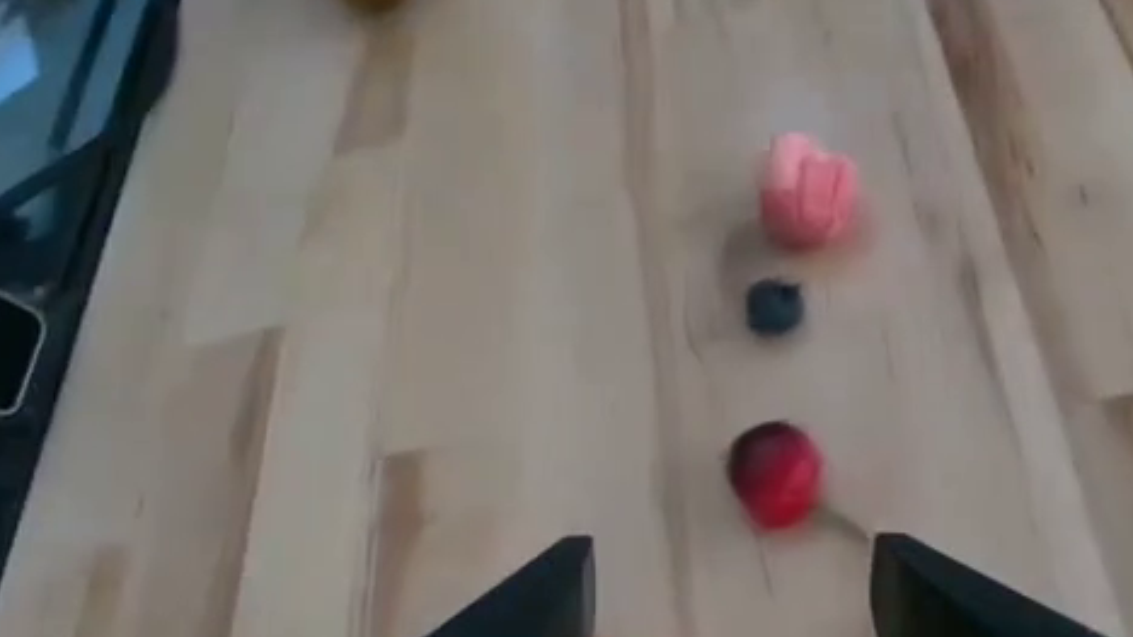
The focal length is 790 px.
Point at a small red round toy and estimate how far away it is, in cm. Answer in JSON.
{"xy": [775, 456], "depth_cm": 17.5}
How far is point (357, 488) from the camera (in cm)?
22.7
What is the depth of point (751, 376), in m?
0.204
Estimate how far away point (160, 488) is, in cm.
24.9
